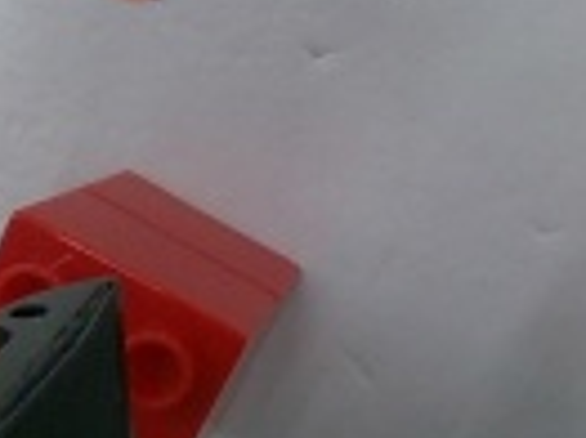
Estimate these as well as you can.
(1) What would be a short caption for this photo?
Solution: Red toy brick beside a dark gripper finger
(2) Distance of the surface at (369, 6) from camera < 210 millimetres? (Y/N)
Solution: Y.
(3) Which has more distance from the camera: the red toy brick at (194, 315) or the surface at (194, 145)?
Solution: surface at (194, 145)
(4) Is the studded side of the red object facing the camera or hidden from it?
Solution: The studded side is facing the camera.
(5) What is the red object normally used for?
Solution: Building things in play
